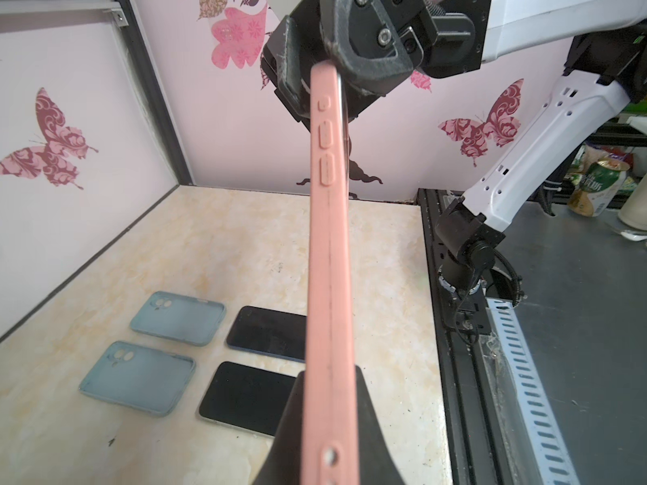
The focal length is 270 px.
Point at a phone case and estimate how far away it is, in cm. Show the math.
Location: (175, 317)
Edge pixels: (172, 339), (183, 295)
Apparent size = √((183 - 172)² + (339 - 295)²) = 45 px
Physical size ≈ 7.7 cm
Distance = focal length × physical size / apparent size = 270 × 7.7 / 45 = 46.2 cm
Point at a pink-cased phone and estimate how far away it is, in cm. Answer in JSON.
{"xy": [328, 445], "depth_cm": 5.3}
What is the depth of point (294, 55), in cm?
13.7
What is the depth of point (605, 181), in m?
0.574
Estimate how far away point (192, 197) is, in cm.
76.5
